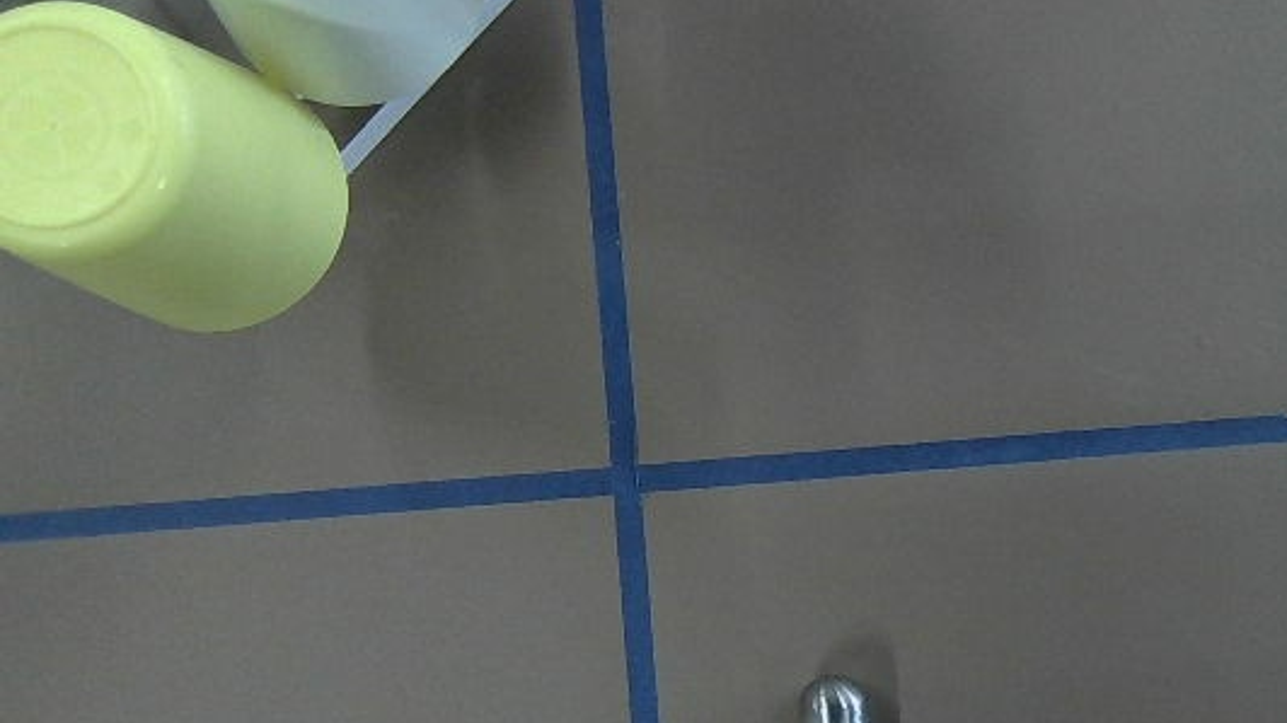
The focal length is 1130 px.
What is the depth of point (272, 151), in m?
0.279
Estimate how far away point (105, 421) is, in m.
0.397
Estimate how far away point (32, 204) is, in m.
0.239
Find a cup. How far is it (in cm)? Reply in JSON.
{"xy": [170, 182], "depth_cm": 24.4}
